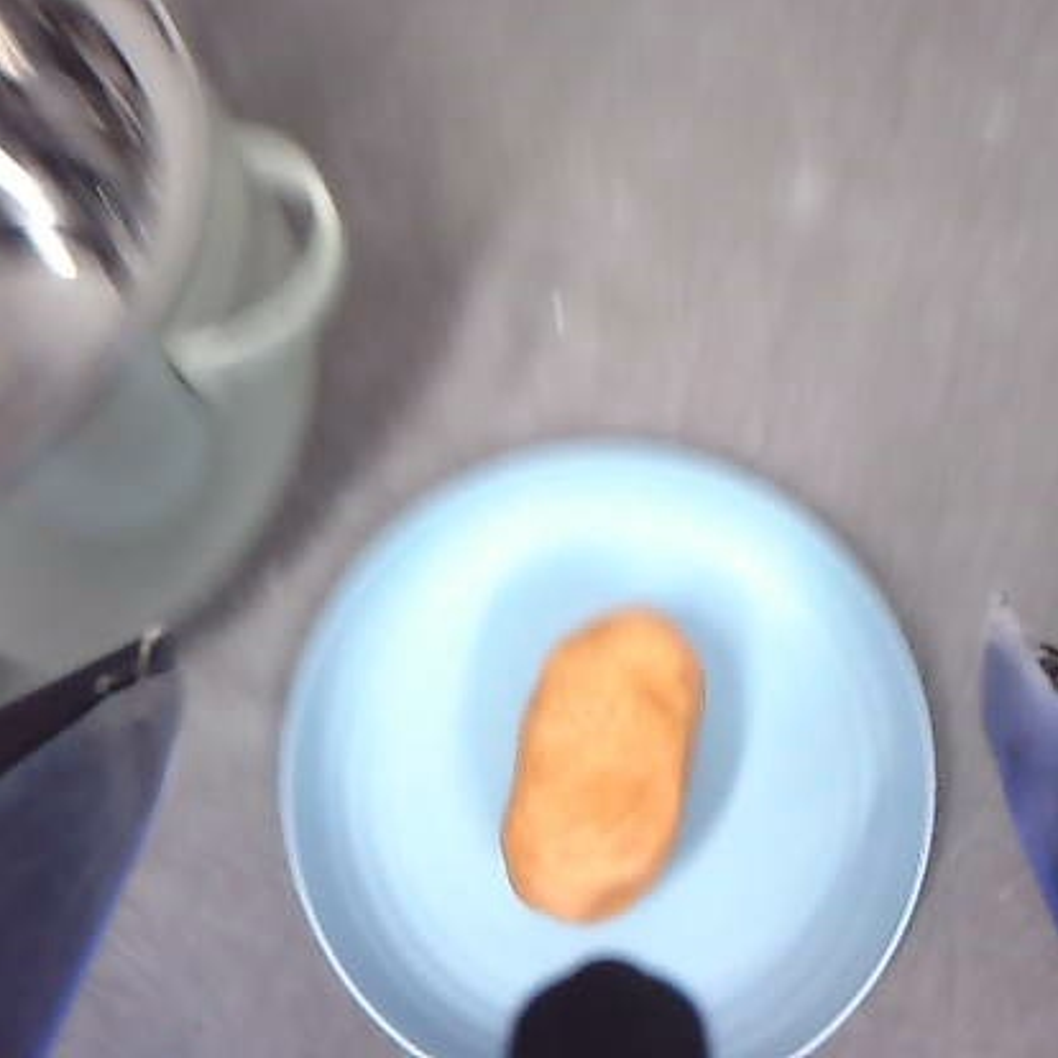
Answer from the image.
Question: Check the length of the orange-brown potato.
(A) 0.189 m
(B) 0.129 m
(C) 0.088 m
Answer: (C) 0.088 m

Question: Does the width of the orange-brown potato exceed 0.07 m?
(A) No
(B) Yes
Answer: (A) No

